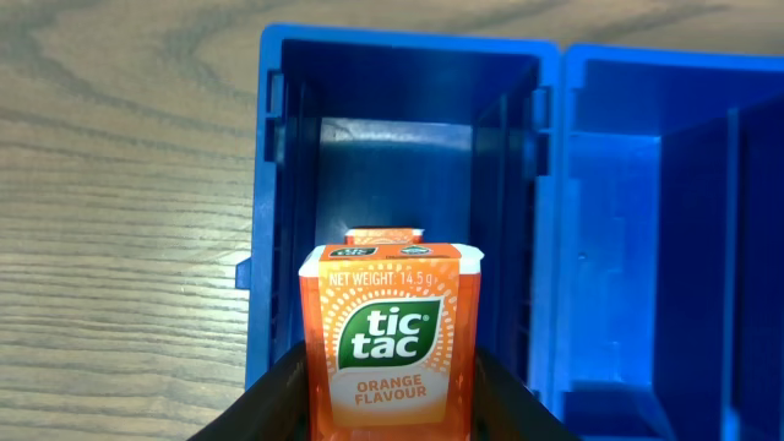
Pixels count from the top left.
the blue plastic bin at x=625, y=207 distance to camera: 21.3 centimeters.
